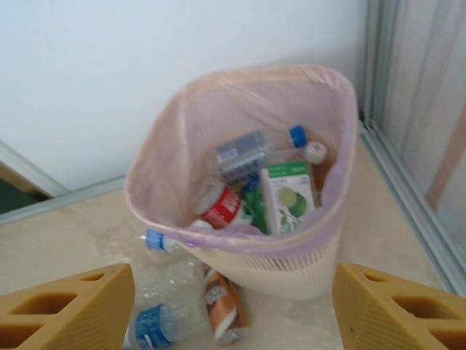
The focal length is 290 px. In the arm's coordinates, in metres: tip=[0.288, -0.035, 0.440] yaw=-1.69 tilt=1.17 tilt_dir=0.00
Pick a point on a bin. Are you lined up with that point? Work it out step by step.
Bin: at (291, 274)
Where the gripper would land, going straight down: below the image
Gap right in the image ≈ -0.003 m
Gap up in the image ≈ 0.085 m
Image right, in the arm's axes = (cos(yaw), sin(yaw)) = (cos(-1.69), sin(-1.69)) = (-0.119, -0.993)
Image up, in the arm's axes = (-sin(yaw), cos(yaw)) = (0.993, -0.119)
Move = gap right * image right + gap up * image up = -0.003 * (-0.119, -0.993) + 0.085 * (0.993, -0.119) = (0.085, -0.007) m
New position = tip + move = (0.288, -0.035) + (0.085, -0.007) = (0.373, -0.042) m
Length of the move = sqrt(0.085^2 + (-0.007)^2) = 0.085 m
Lined up (within 0.02 m)? 0.085 >= 0.02, so no
